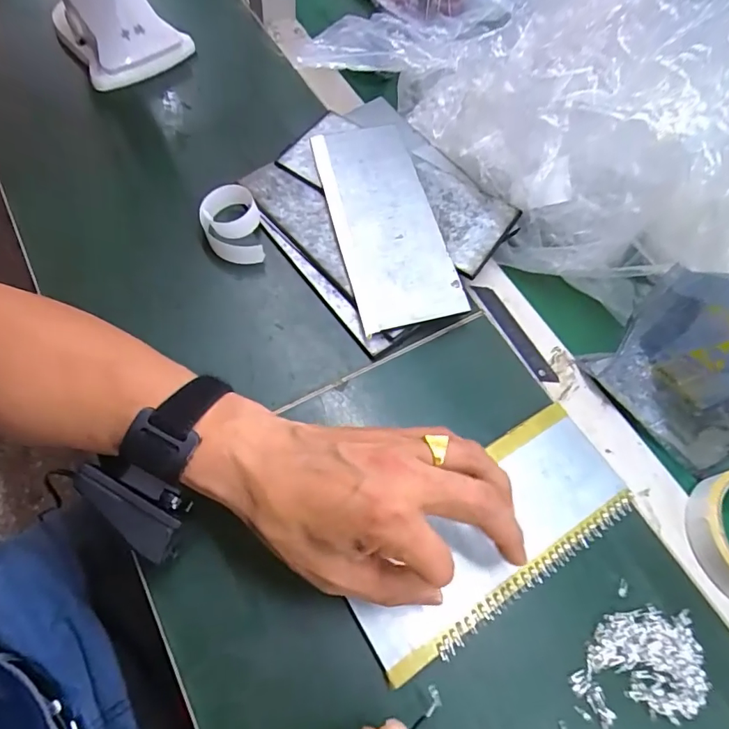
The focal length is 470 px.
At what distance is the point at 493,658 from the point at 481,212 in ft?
1.068

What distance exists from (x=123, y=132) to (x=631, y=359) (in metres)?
0.487

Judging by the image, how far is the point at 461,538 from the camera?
29.6cm

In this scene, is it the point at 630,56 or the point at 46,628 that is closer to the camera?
the point at 630,56

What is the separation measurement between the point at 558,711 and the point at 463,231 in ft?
1.094

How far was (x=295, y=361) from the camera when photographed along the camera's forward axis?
34.9cm

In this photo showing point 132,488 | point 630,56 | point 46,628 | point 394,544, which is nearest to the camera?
point 394,544

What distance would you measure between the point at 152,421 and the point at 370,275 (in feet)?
0.640

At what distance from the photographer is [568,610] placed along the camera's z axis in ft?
0.946

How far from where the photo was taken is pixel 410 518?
22.3 cm

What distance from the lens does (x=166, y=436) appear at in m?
0.242

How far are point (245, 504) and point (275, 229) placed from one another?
23.7cm

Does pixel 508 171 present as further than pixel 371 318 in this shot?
Yes

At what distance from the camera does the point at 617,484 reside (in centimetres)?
32.4

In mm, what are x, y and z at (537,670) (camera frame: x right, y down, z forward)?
(101, 178, 273)

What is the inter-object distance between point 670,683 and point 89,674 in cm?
41.3

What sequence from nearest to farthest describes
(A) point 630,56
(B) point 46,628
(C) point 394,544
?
(C) point 394,544 < (A) point 630,56 < (B) point 46,628

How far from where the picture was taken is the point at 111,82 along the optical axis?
447 millimetres

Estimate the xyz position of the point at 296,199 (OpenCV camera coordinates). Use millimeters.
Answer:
(-58, -141, 402)

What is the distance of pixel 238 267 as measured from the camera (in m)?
0.385

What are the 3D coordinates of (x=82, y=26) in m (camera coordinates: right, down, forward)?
(-0.261, -0.313, 0.435)

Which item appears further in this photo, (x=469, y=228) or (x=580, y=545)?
(x=469, y=228)

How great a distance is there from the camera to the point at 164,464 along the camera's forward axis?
9.70 inches
